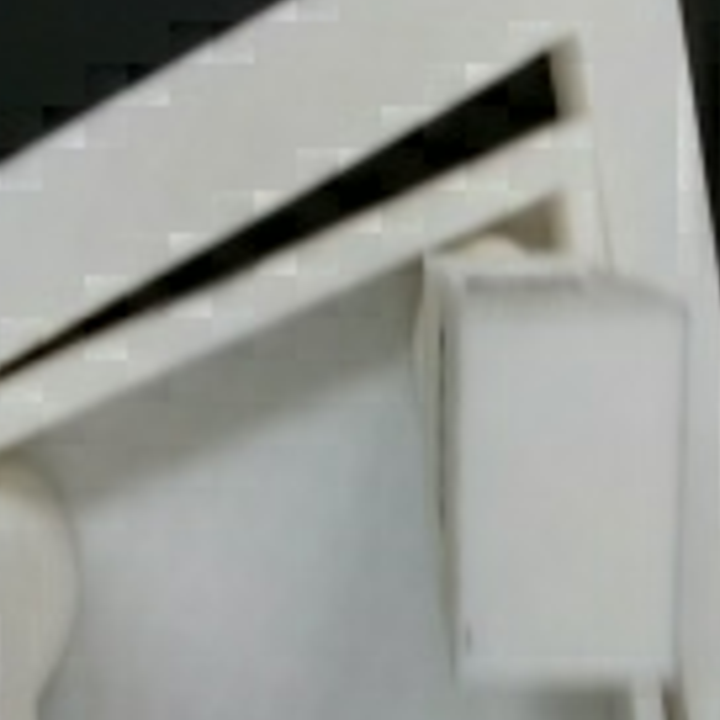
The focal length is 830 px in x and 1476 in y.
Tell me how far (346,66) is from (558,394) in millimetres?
72

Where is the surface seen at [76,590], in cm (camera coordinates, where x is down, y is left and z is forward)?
(3.0, 6.5, 19.9)

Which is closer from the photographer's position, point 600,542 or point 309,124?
point 600,542

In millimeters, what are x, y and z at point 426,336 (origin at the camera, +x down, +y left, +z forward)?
(-3, -13, 168)

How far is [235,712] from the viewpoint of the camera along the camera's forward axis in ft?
0.67

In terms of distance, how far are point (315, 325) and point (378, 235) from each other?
0.03 meters

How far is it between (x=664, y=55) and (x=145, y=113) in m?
0.10

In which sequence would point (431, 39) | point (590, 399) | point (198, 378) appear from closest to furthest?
point (590, 399) → point (431, 39) → point (198, 378)

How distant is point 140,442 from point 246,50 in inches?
2.44

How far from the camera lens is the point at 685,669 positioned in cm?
17.3

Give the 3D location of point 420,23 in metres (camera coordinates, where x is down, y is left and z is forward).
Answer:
(-0.037, -0.012, 0.164)

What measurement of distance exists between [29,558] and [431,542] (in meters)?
0.09

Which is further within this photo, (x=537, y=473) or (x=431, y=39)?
(x=431, y=39)

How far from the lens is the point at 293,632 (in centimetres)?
20.1

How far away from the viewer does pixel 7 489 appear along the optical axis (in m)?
0.18

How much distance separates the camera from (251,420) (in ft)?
0.65

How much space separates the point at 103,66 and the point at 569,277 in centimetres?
11.1

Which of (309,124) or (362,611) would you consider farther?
(362,611)

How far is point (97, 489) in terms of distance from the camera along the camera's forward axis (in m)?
0.20

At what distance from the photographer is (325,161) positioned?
16.7 centimetres

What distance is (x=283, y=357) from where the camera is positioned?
0.20 metres

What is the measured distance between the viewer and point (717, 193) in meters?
0.20

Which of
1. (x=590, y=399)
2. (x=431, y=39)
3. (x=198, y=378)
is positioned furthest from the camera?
(x=198, y=378)
